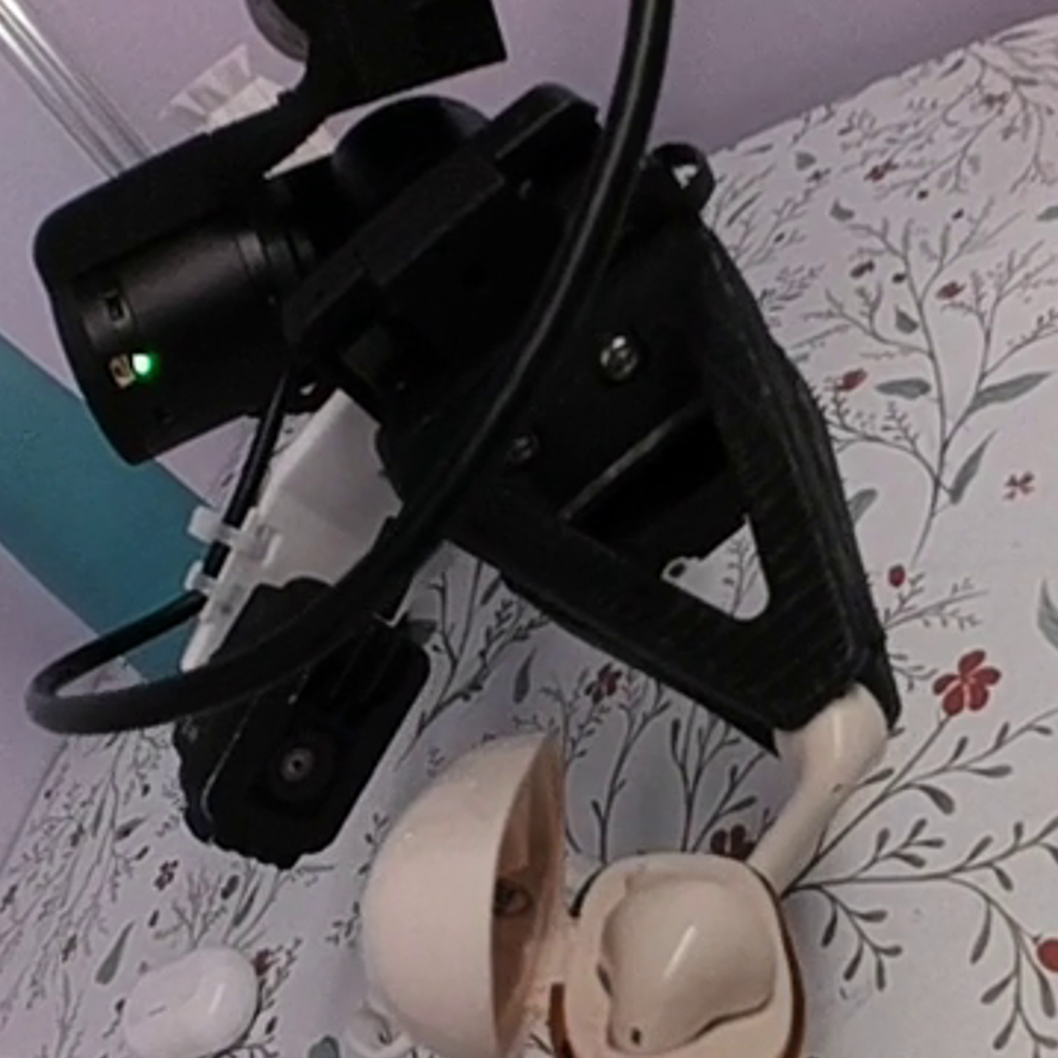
Q: Ignore everything else; how wide is the earbud at (x=688, y=953)? Measure in inches. Number only.
A: 0.6
Q: Estimate depth: the earbud at (x=688, y=953). Measure in inches. Number only.
A: 3.1
Q: How much distance separates the camera from the lid at (x=464, y=888)? Measure in inches. Number only.
A: 3.0
